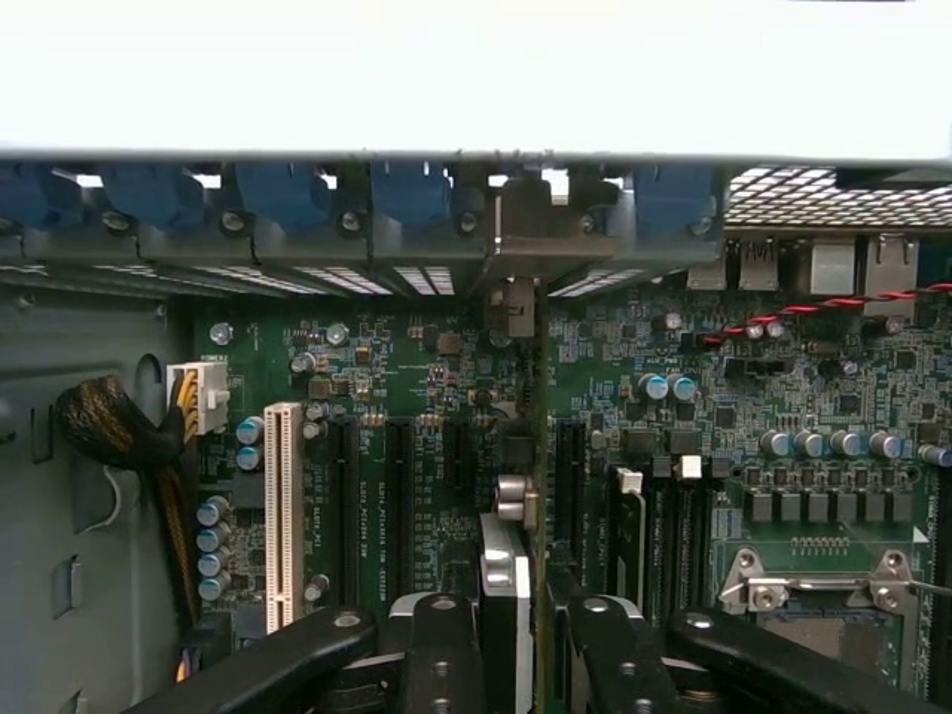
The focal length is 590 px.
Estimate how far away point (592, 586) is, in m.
0.217
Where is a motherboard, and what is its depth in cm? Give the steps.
Location: (748, 475)
Edge pixels: (200, 440), (936, 494)
Size in the image = sqrt((936 - 200)^2 + (494 - 440)^2) = 738 px
Physical size: about 27.6 cm
Distance = focal length * physical size / size in the image = 590 * 27.6 / 738 = 22.1 cm
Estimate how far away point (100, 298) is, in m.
0.169
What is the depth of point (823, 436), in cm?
21.6
